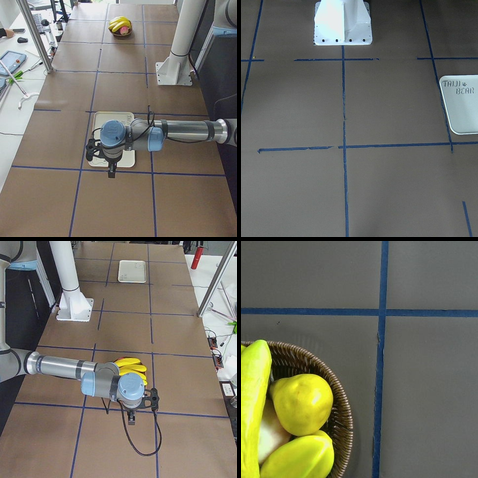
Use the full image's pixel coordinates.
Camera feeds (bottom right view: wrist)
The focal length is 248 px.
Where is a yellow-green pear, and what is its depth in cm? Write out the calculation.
Location: (302, 403)
Endpoints: (296, 375), (311, 433)
Size in pixels = sqrt((311 - 296)^2 + (433 - 375)^2) = 60 px
Real size ≈ 7.3 cm
Depth = focal length * real size / size in pixels = 248 * 7.3 / 60 = 30.2 cm
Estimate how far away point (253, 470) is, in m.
0.26
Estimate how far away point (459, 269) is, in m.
0.35
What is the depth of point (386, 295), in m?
0.36
